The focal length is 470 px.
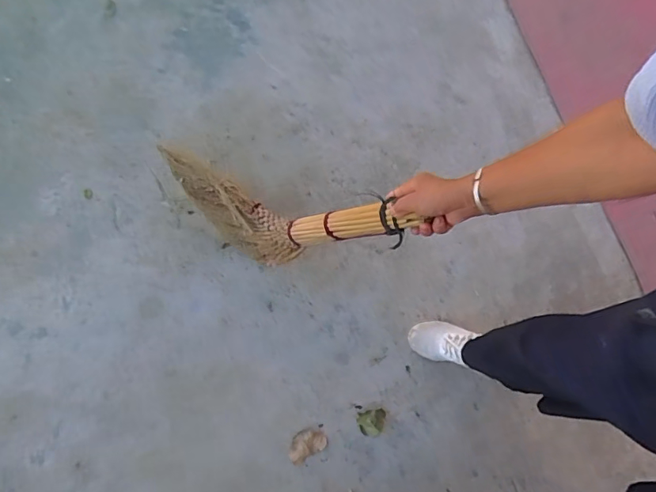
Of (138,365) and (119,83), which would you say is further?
(119,83)

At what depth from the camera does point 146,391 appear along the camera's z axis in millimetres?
1098

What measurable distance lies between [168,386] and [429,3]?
3.904ft

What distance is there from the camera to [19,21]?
1.286 meters

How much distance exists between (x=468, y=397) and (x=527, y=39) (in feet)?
3.160

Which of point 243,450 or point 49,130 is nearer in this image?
point 243,450

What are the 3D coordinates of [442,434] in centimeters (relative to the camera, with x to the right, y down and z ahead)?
(26.3, 43.2, 107.3)

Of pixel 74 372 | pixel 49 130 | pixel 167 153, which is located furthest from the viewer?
pixel 49 130

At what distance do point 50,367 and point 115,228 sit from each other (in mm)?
360

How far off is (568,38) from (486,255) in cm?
67.3

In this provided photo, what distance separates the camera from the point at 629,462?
1080mm

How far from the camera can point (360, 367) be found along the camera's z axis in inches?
44.03

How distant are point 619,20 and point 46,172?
1.573 m

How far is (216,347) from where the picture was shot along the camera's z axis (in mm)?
1118

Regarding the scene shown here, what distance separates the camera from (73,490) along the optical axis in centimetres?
104.9

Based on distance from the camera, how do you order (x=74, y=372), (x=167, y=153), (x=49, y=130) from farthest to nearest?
(x=49, y=130)
(x=74, y=372)
(x=167, y=153)

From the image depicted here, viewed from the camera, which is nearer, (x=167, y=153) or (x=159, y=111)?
(x=167, y=153)

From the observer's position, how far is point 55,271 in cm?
115.4

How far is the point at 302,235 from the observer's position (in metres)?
0.842

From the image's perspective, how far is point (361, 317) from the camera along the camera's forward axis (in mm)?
1135

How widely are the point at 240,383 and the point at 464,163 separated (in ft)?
2.562

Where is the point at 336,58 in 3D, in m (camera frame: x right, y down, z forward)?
(0.023, -0.499, 1.251)

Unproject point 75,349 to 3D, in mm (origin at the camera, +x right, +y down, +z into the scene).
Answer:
(-599, 245, 1114)
